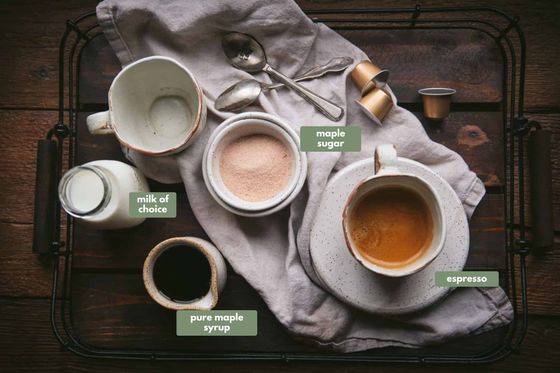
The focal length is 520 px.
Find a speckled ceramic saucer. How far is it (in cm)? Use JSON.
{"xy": [372, 282], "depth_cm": 48.5}
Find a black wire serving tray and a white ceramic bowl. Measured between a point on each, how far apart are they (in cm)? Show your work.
Black wire serving tray: pixel (339, 20), depth: about 52.2 cm
White ceramic bowl: pixel (294, 138), depth: about 48.9 cm
Difference across the image: about 13.1 cm
Depth difference = 52.2 - 48.9 = 3.3 cm
Distance = sqrt(difference across the image^2 + depth difference^2) = sqrt(13.1^2 + 3.3^2) = 13.5 cm
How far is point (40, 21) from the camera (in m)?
0.564
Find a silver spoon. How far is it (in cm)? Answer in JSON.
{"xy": [255, 87], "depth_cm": 51.4}
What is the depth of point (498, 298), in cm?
51.2
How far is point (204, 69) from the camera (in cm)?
52.8
